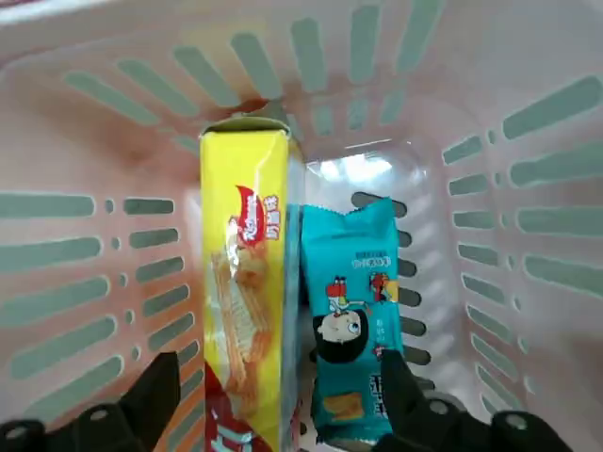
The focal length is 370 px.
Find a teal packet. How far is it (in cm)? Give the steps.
Location: (349, 250)
Opposite edges: (313, 323), (398, 318)
Size in the image = sqrt((398 - 313)^2 + (323 - 318)^2) = 85 px
Real size ≈ 4.4 cm
Depth = focal length * real size / size in the image = 370 * 4.4 / 85 = 19.2 cm
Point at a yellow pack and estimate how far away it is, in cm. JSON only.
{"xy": [252, 169], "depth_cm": 13.1}
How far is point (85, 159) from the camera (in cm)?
14.0
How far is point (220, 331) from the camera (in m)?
0.133
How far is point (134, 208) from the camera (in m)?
0.176
